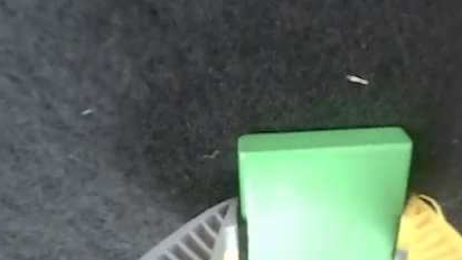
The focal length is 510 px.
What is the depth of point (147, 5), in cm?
9.3
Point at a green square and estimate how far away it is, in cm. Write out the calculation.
Pixel: (322, 193)
Edge pixels: (241, 209), (404, 200)
Size in the image = √((404 - 241)² + (209 - 200)²) = 163 px
Real size ≈ 3.4 cm
Depth = focal length · real size / size in the image = 510 · 3.4 / 163 = 10.6 cm
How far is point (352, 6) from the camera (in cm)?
9.5
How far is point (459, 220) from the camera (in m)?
0.120
